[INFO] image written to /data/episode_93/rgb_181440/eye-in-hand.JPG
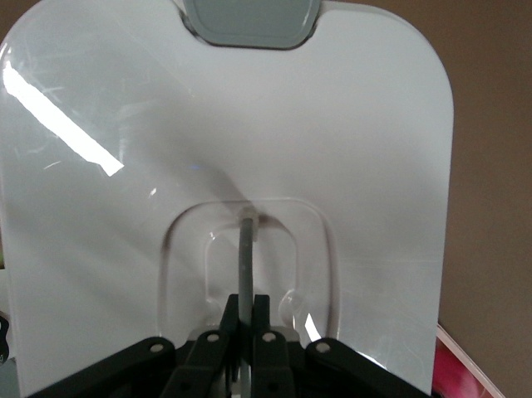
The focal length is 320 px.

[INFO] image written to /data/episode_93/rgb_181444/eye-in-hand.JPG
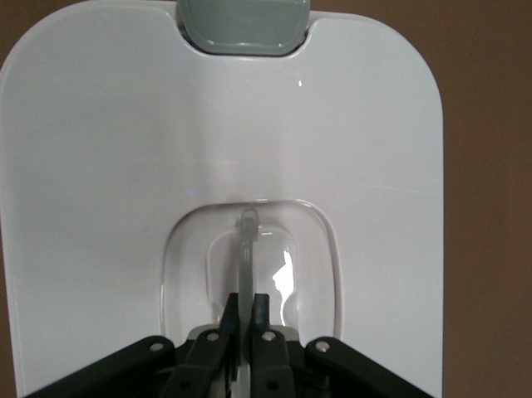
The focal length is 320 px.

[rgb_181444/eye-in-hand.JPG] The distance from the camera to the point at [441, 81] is 14.0 inches.
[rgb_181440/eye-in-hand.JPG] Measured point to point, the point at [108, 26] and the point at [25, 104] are 2.0 inches apart.
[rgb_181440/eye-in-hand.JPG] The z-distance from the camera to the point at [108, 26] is 5.5 inches.
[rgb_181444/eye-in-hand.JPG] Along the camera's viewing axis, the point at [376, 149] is 7.0 inches out.
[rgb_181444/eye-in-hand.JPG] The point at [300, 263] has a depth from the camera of 7.1 inches.
